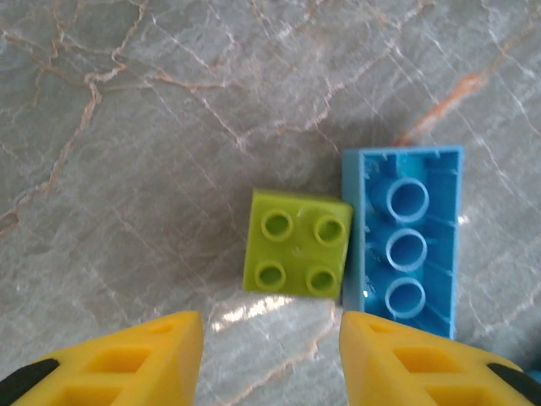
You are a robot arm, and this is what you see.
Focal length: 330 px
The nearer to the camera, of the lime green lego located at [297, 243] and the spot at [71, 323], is the lime green lego located at [297, 243].
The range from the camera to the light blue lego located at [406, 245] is eleven centimetres.
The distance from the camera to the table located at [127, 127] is eleven centimetres.
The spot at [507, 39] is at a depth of twelve centimetres.
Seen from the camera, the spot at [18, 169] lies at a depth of eleven centimetres.
